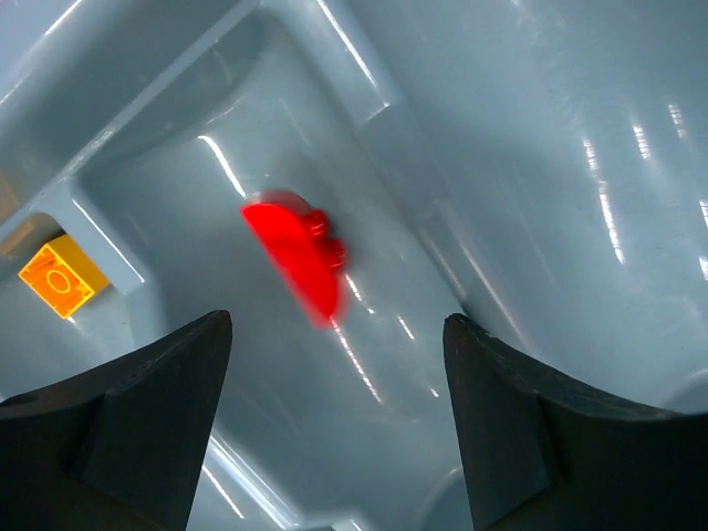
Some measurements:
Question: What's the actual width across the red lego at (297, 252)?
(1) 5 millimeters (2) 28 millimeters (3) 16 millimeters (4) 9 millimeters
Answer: 2

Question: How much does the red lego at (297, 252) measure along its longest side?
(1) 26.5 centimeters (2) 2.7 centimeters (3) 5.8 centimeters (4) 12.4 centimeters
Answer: 3

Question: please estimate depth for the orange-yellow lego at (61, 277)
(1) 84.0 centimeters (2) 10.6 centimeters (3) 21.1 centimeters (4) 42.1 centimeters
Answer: 3

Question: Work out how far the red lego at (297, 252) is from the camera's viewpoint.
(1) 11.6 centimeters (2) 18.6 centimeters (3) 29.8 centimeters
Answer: 2

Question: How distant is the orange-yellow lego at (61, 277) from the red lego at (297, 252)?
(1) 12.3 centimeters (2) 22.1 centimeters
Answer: 1

